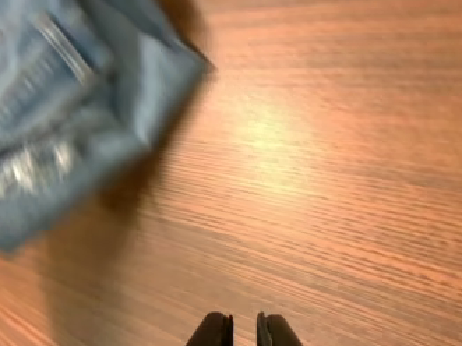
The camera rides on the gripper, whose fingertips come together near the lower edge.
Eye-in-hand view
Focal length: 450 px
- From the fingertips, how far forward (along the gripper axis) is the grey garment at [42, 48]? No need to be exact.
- 25 cm forward.
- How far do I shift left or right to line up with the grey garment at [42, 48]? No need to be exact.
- I'd say 14 cm left.
